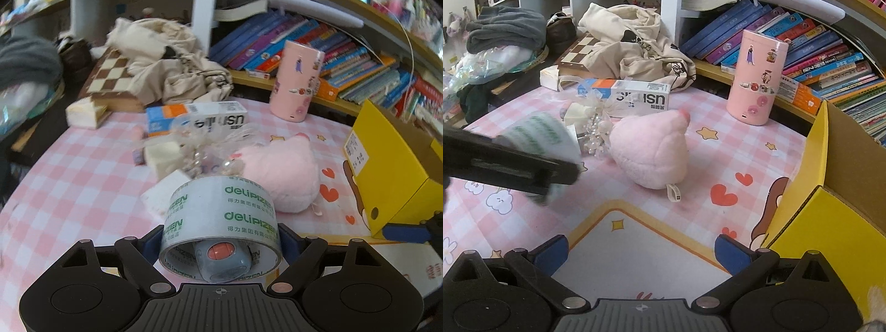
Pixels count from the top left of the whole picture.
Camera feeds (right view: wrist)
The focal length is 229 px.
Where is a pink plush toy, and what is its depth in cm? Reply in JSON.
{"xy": [651, 153], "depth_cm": 20.9}
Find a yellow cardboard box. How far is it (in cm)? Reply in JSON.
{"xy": [831, 223], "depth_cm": 10.1}
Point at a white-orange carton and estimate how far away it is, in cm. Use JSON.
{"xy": [630, 97], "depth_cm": 33.1}
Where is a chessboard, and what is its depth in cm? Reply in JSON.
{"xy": [578, 51], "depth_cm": 45.8}
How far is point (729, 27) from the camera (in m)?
0.403
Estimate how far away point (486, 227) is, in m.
0.209
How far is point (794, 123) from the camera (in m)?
0.399
